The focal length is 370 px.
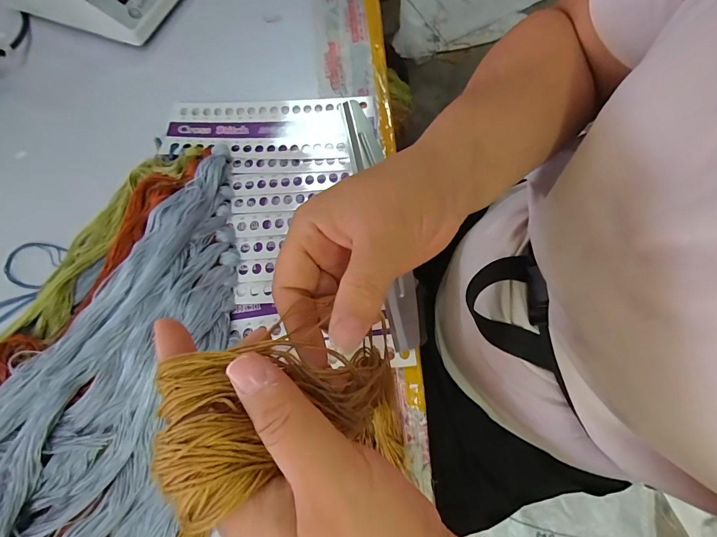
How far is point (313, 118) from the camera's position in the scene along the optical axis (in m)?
0.45

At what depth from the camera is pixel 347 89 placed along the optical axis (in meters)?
0.45

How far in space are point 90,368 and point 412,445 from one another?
29.0 centimetres

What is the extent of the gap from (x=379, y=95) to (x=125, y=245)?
329 millimetres

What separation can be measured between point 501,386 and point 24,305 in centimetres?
47.6

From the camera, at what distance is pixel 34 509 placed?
0.988 ft

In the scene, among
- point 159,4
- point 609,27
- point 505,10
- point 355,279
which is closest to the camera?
point 355,279

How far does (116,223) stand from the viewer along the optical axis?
401 millimetres

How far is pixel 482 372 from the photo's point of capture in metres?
0.34

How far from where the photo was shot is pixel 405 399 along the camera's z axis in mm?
342

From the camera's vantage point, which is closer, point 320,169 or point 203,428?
point 203,428

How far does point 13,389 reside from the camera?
311mm

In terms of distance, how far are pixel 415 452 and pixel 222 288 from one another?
232 mm

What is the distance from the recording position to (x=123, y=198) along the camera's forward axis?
1.344 ft

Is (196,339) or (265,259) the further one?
(265,259)

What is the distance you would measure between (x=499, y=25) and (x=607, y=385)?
1.40 metres

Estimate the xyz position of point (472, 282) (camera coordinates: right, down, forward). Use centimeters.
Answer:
(9.8, 1.2, 32.3)

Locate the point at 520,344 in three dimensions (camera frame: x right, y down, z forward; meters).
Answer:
(0.133, 0.063, 0.309)

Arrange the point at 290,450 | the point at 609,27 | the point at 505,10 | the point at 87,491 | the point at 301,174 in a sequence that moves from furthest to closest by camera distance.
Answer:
the point at 505,10 → the point at 301,174 → the point at 87,491 → the point at 609,27 → the point at 290,450

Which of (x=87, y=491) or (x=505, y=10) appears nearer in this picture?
(x=87, y=491)

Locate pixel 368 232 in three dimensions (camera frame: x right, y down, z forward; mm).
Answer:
(4, -17, 170)

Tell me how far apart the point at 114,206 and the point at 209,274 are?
0.15 m

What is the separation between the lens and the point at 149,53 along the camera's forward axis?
19.31 inches
